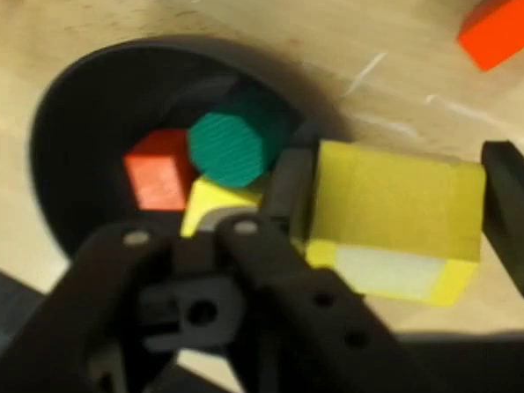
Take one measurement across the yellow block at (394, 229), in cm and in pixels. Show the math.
Physical size ≈ 3.5 cm
Endpoints: (385, 295), (406, 155)
Size in pixels = sqrt((406 - 385)^2 + (295 - 155)^2) = 142 px
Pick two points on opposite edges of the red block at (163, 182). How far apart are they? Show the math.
Physical size ≈ 4.1 cm
Endpoints: (152, 133), (170, 210)
Size in pixels = sqrt((170 - 152)^2 + (210 - 133)^2) = 79 px
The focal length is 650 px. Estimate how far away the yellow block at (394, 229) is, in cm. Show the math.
Depth = focal length * physical size / size in pixels = 650 * 3.5 / 142 = 16.0 cm
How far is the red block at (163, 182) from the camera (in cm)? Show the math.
Depth = focal length * physical size / size in pixels = 650 * 4.1 / 79 = 33.7 cm
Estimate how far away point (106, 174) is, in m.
0.341
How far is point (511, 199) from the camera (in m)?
0.150
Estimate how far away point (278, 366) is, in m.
0.101
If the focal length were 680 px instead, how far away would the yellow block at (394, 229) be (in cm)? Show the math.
Depth = focal length * physical size / size in pixels = 680 * 3.5 / 142 = 16.8 cm
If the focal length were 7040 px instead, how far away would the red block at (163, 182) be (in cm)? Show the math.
Depth = focal length * physical size / size in pixels = 7040 * 4.1 / 79 = 365.4 cm
